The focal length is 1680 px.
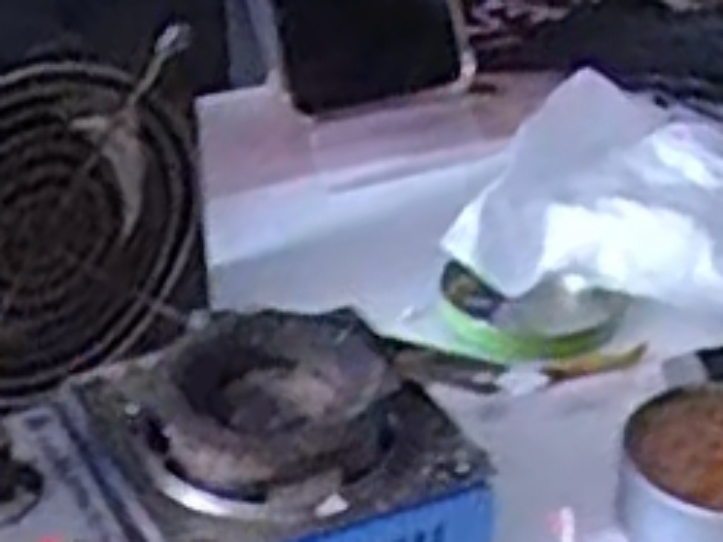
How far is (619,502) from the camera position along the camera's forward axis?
0.50 metres

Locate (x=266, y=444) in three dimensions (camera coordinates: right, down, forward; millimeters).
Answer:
(-25, 46, 443)

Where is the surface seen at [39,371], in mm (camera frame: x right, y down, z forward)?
(-102, 32, 541)

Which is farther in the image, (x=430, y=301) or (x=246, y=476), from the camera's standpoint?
(x=430, y=301)

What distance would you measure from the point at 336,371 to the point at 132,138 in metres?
0.12

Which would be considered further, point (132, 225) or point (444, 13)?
point (444, 13)

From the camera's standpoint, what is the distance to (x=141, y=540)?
1.433 feet

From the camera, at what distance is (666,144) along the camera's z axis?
65.4cm

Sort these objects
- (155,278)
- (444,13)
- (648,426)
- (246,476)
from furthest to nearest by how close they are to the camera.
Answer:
(444,13) → (155,278) → (648,426) → (246,476)

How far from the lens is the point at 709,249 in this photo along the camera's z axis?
1.909ft

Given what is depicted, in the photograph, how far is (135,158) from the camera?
54.5 cm

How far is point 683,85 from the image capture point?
0.72 m

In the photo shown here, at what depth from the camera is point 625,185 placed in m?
0.64

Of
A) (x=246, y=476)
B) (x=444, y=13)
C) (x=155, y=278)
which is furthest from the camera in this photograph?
(x=444, y=13)

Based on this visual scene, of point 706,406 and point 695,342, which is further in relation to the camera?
point 695,342

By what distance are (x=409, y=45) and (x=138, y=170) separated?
0.603 ft

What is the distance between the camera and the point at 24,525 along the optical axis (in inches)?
17.50

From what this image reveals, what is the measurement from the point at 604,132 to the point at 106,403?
0.810 ft

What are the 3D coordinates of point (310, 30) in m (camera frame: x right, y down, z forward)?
(-0.021, -0.099, 0.698)

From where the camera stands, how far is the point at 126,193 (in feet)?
1.80

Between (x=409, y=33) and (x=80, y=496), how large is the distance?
0.30 m

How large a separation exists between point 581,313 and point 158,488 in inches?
8.38

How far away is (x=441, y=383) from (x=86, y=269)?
130 millimetres
